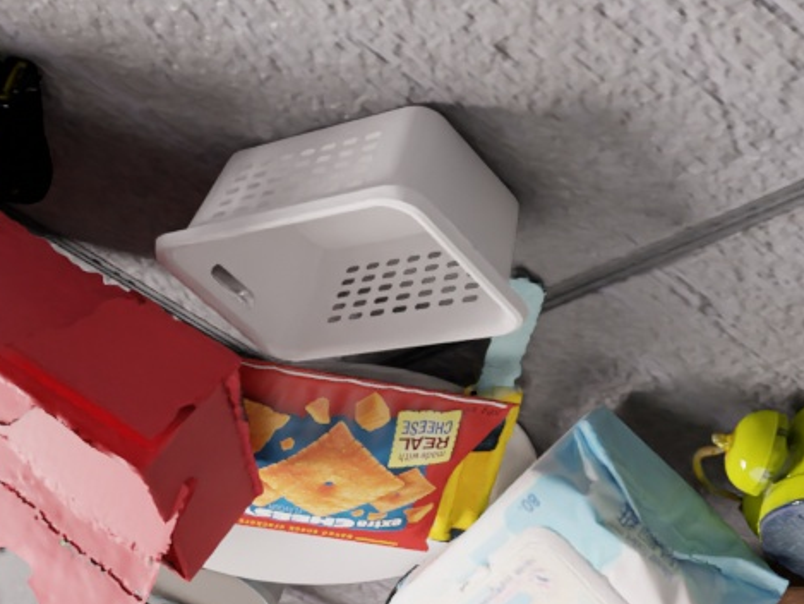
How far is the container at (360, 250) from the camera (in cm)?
57.6
